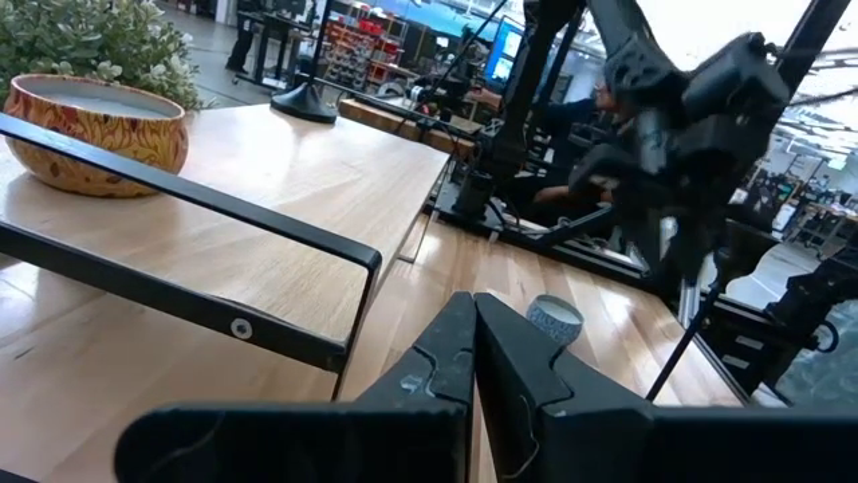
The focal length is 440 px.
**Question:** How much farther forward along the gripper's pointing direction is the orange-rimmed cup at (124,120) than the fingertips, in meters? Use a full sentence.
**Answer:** Moving straight along its axis, the tool tip reaches the level of the orange-rimmed cup at (124,120) after 0.115 m.

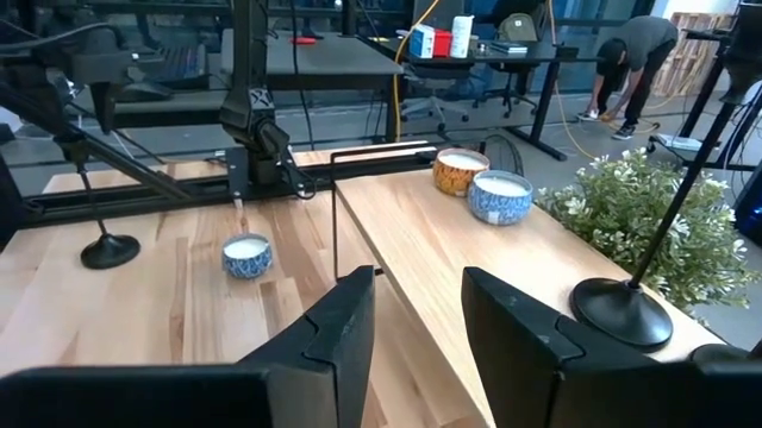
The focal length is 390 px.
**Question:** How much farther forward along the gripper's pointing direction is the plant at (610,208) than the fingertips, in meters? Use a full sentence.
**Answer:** Moving straight along its axis, the tool tip reaches the level of the plant at (610,208) after 0.242 m.

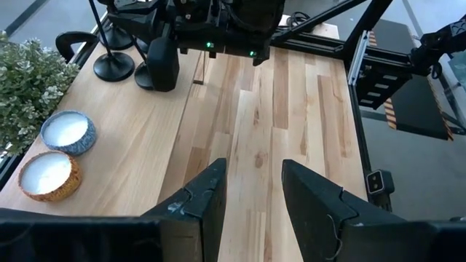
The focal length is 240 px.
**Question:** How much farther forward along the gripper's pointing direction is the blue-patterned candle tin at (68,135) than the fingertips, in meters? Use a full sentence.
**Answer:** Moving straight along its axis, the tool tip reaches the level of the blue-patterned candle tin at (68,135) after 0.199 m.

